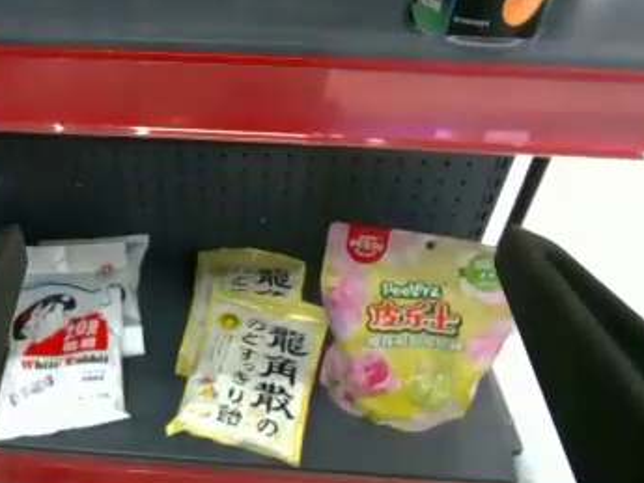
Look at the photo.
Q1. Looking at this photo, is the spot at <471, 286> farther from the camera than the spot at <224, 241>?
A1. No.

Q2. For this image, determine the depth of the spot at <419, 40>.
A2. It's about 30.7 cm away.

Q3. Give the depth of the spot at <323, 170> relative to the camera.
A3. It's about 70.9 cm away.

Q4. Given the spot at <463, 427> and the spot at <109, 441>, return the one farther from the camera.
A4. Looks like the spot at <463, 427>.

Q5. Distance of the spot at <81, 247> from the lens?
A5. Depth: 67.5 cm.

